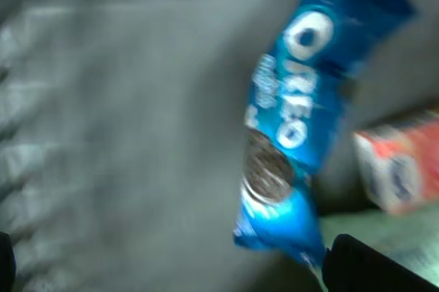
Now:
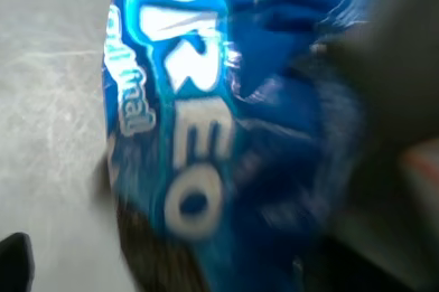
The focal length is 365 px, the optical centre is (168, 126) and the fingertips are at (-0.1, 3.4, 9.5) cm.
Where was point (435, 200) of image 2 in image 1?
[366, 146]
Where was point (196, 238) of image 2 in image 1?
[291, 148]
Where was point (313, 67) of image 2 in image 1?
[340, 91]
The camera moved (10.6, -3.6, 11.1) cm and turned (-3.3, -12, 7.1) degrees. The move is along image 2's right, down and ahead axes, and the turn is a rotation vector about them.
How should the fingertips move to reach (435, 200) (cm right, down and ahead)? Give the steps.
In image 1: (366, 146)
Lens distortion: small
Without the rotation = (366, 146) rotated by (3.3, 12, -7.1) degrees = (479, 93)
Disparity in y = 93 - 200 = -107 px
Pixels from centre = 93 - 126 = -33 px
Depth = (focal length * move down - pixels from centre * move ahead) / disparity = (365 * (-3.6) - (-33) * 11.1) / (-107) = (-1314 - (-366.3)) / (-107) = -947.7 / (-107) = 8.9 cm
Right of the camera = (x - centre x) * depth / focal length = (435 - 168) * 8.9 / 365 = 6.5 cm
Down from the camera = (y - centre y) * depth / focal length = (200 - 126) * 8.9 / 365 = 1.8 cm
From the fingertips = (right, down, depth) - fingertips = (6.5, 1.8, 8.9) - (-0.1, 3.4, 9.5) = (6.6, -1.6, -0.6) cm
Between the fingers? no
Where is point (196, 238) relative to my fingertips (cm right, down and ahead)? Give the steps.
In image 1: (291, 148)
Lens distortion: small
Without the rotation = (291, 148) rotated by (3.3, 12, -7.1) degrees = (384, 106)
Disparity in x = 384 - 196 = 188 px
Pixels from centre = 384 - 168 = 216 px
Depth = (focal length * move right - pixels from centre * move ahead) / disparity = (365 * 10.6 - 216 * 11.1) / 188 = (3869 - 2397.6) / 188 = 1471.4 / 188 = 7.8 cm
Right of the camera = (x - centre x) * depth / focal length = (196 - 168) * 7.8 / 365 = 0.6 cm
Down from the camera = (y - centre y) * depth / focal length = (238 - 126) * 7.8 / 365 = 2.4 cm
From the fingertips = (right, down, depth) - fingertips = (0.6, 2.4, 7.8) - (-0.1, 3.4, 9.5) = (0.7, -1.0, -1.7) cm
Between the fingers? maybe
